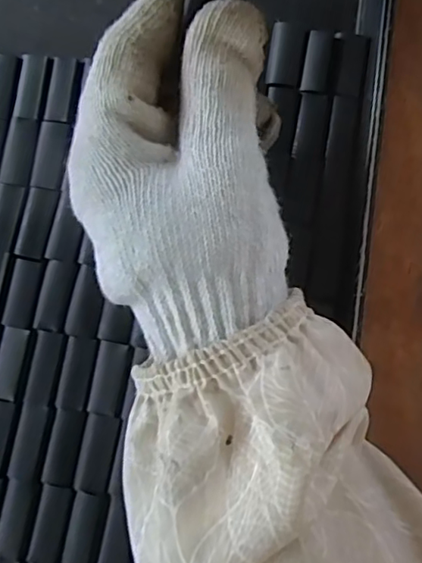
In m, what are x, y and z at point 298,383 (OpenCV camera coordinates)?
(0.026, 0.028, 0.166)

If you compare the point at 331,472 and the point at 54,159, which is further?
the point at 54,159

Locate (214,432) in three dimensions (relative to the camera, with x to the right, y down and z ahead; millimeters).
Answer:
(2, 42, 171)

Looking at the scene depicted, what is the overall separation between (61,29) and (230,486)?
0.750 ft

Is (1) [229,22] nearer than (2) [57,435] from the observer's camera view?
Yes

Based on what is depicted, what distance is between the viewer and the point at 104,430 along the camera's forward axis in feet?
0.875

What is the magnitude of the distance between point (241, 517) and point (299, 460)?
24 millimetres

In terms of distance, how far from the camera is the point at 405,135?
26.2 centimetres

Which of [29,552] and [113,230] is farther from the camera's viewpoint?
[29,552]

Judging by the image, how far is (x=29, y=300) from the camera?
0.268 metres

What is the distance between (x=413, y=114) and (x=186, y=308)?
0.164m

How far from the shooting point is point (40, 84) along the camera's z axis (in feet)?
0.874

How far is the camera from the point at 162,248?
17.1 centimetres

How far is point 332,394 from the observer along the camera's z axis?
0.169 m

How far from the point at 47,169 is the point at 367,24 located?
170mm

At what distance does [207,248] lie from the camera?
0.557 feet

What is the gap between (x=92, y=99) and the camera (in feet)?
0.583

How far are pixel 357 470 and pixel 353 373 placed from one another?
1.54 inches

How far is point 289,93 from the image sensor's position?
0.252 m

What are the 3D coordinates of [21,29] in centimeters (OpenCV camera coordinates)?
(-9.8, -12.9, 28.0)

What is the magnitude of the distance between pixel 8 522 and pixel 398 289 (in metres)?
0.200
